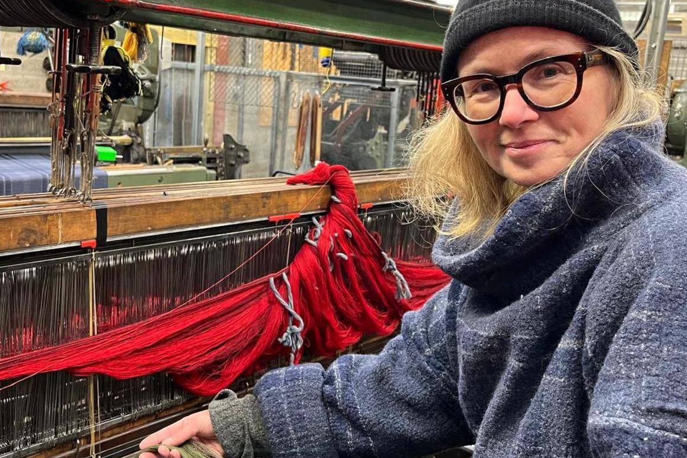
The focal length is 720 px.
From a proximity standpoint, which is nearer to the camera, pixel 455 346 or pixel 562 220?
pixel 562 220

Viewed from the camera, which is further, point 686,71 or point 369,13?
point 686,71

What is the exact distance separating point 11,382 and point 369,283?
1.10m

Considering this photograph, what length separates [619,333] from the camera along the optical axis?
0.78m

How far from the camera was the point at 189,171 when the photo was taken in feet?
13.1

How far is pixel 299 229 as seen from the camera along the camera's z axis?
215cm

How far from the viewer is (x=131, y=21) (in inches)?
75.3

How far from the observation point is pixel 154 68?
4747mm

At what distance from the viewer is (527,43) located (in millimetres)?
985

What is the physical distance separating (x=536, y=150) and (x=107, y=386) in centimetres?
125

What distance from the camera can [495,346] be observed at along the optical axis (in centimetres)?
104

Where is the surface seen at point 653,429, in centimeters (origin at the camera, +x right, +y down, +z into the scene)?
(31, 20, 70)

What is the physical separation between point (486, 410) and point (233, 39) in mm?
8767

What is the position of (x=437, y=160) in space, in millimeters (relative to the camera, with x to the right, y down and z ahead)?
(177, -129, 1351)

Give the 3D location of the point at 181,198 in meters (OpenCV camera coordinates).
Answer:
(-0.40, -0.08, 1.78)

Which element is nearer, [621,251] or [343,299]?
[621,251]

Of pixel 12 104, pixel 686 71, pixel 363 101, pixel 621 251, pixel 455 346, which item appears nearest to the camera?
pixel 621 251

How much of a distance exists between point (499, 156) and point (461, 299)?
11.7 inches

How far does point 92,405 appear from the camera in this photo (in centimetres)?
172

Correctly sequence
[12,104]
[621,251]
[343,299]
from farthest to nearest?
[12,104] → [343,299] → [621,251]

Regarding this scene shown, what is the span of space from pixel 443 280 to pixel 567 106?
178 cm

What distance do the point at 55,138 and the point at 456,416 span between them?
1118 millimetres

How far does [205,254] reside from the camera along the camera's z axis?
1899 mm
